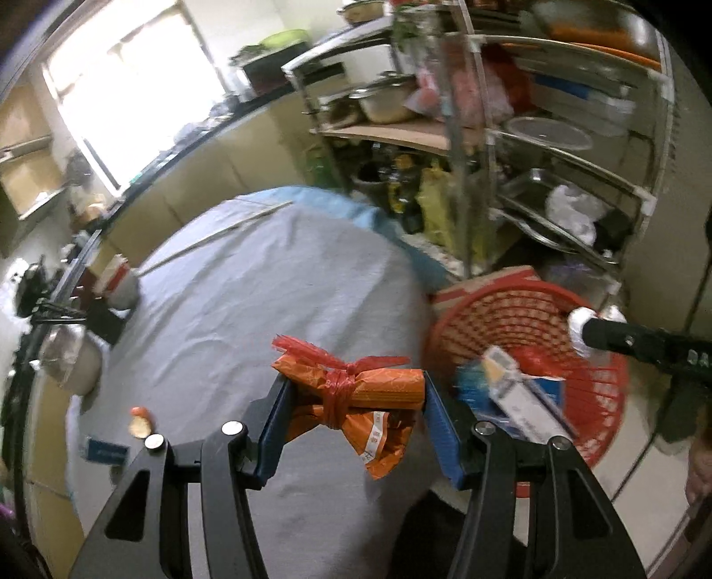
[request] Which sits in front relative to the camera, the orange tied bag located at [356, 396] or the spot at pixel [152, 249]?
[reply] the orange tied bag located at [356, 396]
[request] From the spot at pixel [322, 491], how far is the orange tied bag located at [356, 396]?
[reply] 13.1 cm
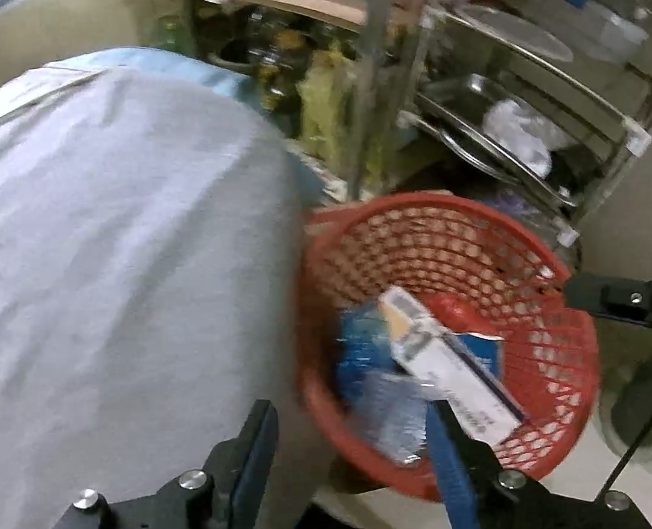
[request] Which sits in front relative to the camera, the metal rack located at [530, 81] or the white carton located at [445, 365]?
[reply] the white carton
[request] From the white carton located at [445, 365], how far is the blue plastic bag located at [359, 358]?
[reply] 7.1 cm
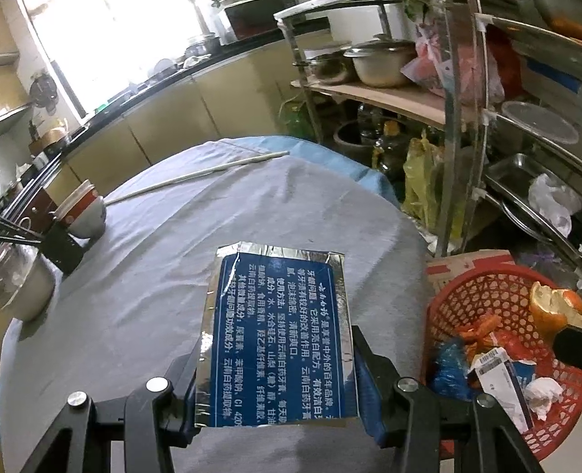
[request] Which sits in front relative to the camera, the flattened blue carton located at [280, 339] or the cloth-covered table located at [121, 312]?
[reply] the flattened blue carton
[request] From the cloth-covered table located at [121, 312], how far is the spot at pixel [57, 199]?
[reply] 116.5 cm
